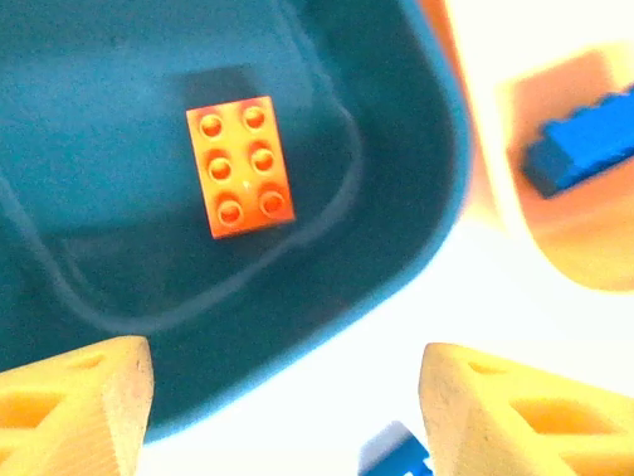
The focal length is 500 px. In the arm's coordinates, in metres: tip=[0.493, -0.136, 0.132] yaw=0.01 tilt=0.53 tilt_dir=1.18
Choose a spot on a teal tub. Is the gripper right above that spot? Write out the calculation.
Teal tub: at (69, 11)
Where the gripper would land: (226, 275)
Offset right in the image: about -0.062 m
Offset up in the image: about 0.103 m
Image right, in the arm's axes = (cos(yaw), sin(yaw)) = (cos(0.01), sin(0.01)) = (1.000, 0.010)
Image up, in the arm's axes = (-sin(yaw), cos(yaw)) = (-0.010, 1.000)
Move = offset right * image right + offset up * image up = -0.062 * (1.000, 0.010) + 0.103 * (-0.010, 1.000) = (-0.063, 0.102) m
Target = tip + move = (0.493, -0.136) + (-0.063, 0.102) = (0.430, -0.034) m
Distance to move = sqrt((-0.063)^2 + 0.102^2) = 0.120 m
Lined up (within 0.02 m)? 0.120 >= 0.02, so no
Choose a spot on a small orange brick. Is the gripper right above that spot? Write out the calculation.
Small orange brick: at (234, 135)
Where the gripper would land: (226, 275)
Offset right in the image: about 0.000 m
Offset up in the image: about 0.055 m
Image right, in the arm's axes = (cos(yaw), sin(yaw)) = (cos(0.01), sin(0.01)) = (1.000, 0.010)
Image up, in the arm's axes = (-sin(yaw), cos(yaw)) = (-0.010, 1.000)
Move = offset right * image right + offset up * image up = 0.000 * (1.000, 0.010) + 0.055 * (-0.010, 1.000) = (-0.001, 0.055) m
Target = tip + move = (0.493, -0.136) + (-0.001, 0.055) = (0.492, -0.081) m
Distance to move = sqrt((-0.001)^2 + 0.055^2) = 0.055 m
Lined up (within 0.02 m)? 0.055 >= 0.02, so no
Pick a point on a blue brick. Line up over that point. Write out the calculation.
Blue brick: at (598, 137)
Where the gripper would land: (226, 275)
Offset right in the image: about 0.145 m
Offset up in the image: about 0.057 m
Image right, in the arm's axes = (cos(yaw), sin(yaw)) = (cos(0.01), sin(0.01)) = (1.000, 0.010)
Image up, in the arm's axes = (-sin(yaw), cos(yaw)) = (-0.010, 1.000)
Move = offset right * image right + offset up * image up = 0.145 * (1.000, 0.010) + 0.057 * (-0.010, 1.000) = (0.144, 0.058) m
Target = tip + move = (0.493, -0.136) + (0.144, 0.058) = (0.637, -0.078) m
Distance to move = sqrt(0.144^2 + 0.058^2) = 0.155 m
Lined up before the move (within 0.02 m)? 0.155 >= 0.02, so no
